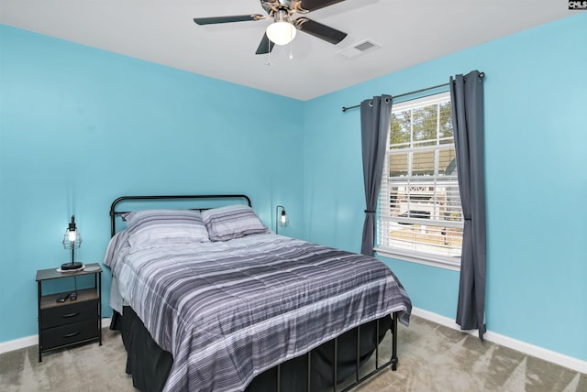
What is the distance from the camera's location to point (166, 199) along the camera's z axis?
339 cm

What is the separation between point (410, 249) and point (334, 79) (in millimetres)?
2259

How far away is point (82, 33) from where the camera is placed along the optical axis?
2.68 meters

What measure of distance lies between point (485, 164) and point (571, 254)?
960 millimetres

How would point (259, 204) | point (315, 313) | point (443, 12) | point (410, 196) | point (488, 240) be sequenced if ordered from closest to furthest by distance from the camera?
point (315, 313)
point (443, 12)
point (488, 240)
point (410, 196)
point (259, 204)

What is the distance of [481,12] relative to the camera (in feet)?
7.73

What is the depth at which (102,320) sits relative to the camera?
299 cm

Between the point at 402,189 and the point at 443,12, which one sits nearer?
the point at 443,12

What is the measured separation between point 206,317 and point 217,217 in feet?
6.26

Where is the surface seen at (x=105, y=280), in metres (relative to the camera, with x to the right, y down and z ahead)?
(-1.86, 0.84, 3.02)

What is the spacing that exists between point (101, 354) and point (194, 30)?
2.82 m

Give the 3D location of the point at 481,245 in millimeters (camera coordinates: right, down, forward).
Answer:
(1711, 454, 2768)

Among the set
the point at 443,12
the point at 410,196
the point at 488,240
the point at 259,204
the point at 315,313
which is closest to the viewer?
the point at 315,313

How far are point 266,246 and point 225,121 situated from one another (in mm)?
1900

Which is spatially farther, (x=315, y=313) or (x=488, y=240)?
(x=488, y=240)

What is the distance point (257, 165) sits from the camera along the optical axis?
4.22 metres

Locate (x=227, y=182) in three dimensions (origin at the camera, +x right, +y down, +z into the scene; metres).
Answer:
(-0.84, -0.17, 3.93)

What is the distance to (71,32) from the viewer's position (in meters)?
2.67

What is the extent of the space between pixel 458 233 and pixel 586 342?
120 cm

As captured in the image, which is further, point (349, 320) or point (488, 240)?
point (488, 240)

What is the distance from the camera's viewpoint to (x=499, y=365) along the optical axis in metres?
2.37

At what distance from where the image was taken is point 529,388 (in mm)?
2100

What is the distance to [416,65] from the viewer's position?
11.0 ft
